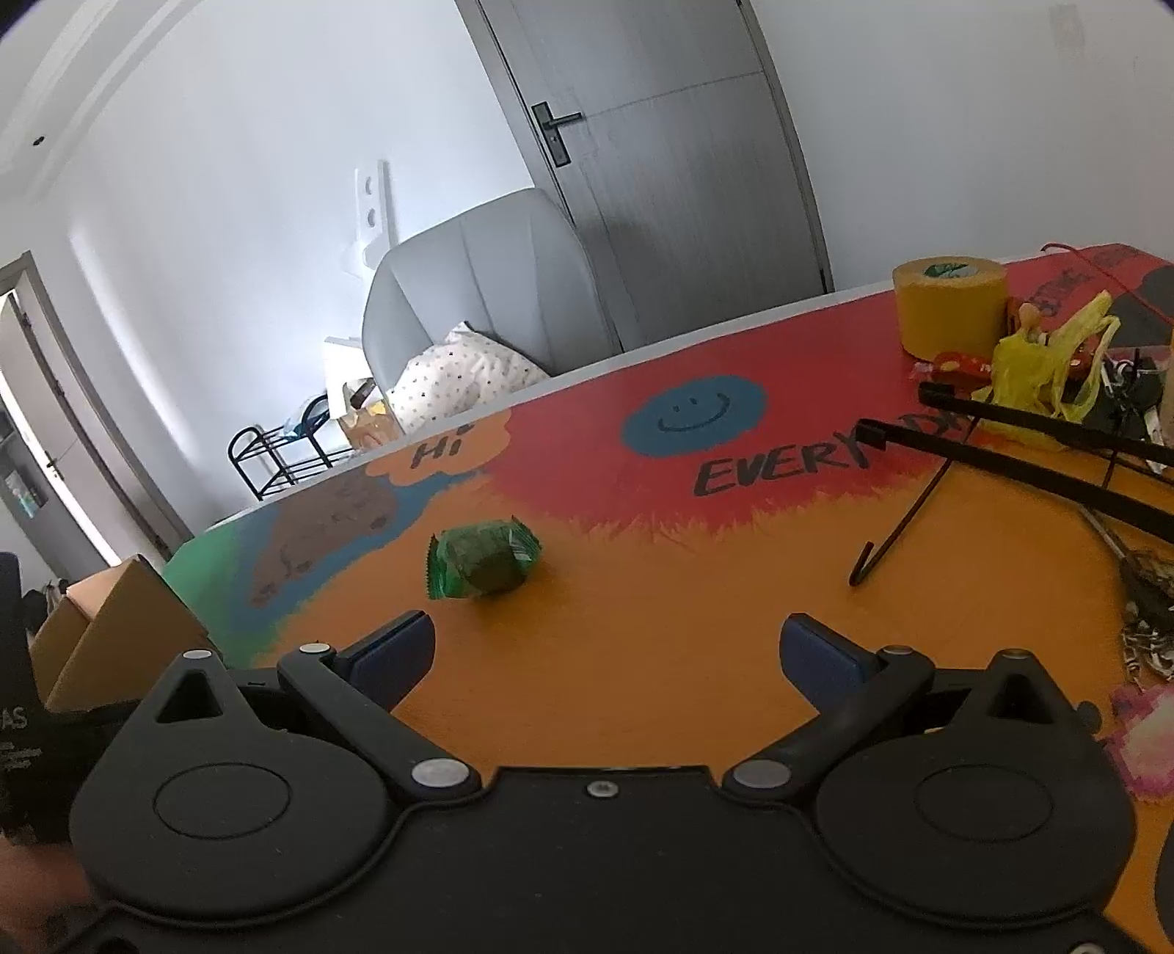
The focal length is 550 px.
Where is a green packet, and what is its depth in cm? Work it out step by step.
Location: (495, 555)
Edge pixels: (426, 567), (540, 549)
Apparent size = √((540 − 426)² + (567 − 549)²) = 115 px
Actual size ≈ 5.7 cm
Distance from the camera = focal length × actual size ÷ apparent size = 550 × 5.7 ÷ 115 = 27.3 cm
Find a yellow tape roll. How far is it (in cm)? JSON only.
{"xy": [952, 303], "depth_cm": 26.2}
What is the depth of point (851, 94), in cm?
96.4
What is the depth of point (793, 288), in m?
1.80
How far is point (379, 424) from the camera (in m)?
1.78
